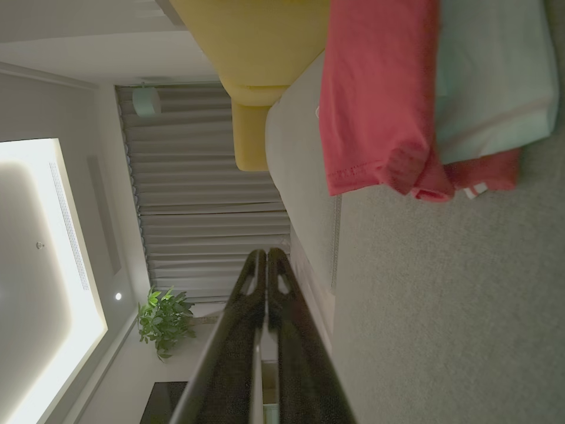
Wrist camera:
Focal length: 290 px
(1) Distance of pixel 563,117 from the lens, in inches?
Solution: 4.5 inches.
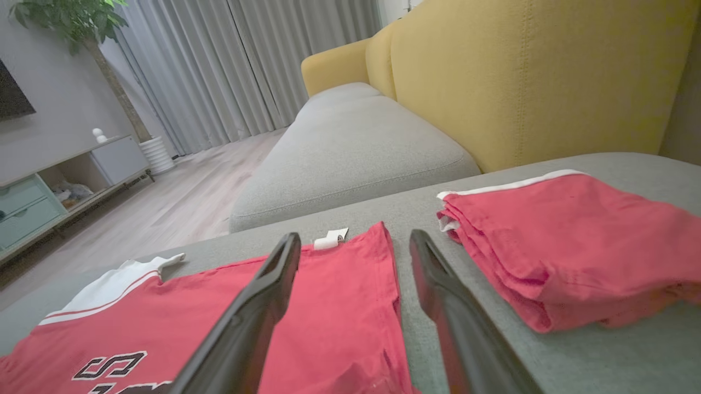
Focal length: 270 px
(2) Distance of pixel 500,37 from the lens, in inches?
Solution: 16.8 inches.
